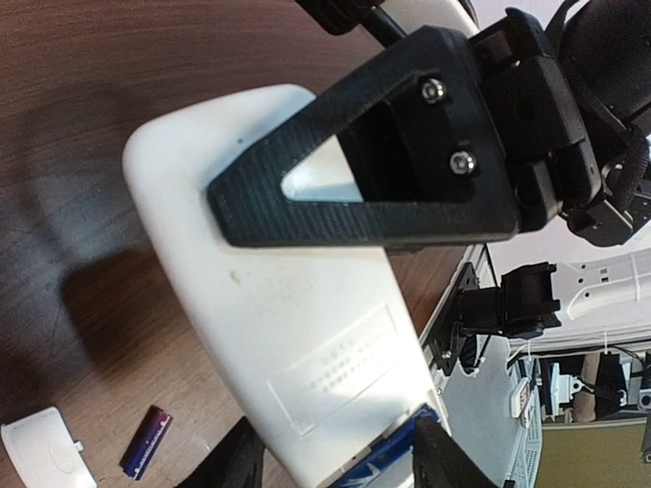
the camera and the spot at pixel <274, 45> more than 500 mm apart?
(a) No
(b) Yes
(a)
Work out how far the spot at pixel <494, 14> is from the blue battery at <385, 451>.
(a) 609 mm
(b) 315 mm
(a)
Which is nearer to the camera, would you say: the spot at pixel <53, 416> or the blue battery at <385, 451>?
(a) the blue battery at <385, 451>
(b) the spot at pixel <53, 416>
(a)
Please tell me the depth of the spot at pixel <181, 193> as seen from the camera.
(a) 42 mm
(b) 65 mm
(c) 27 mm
(b)
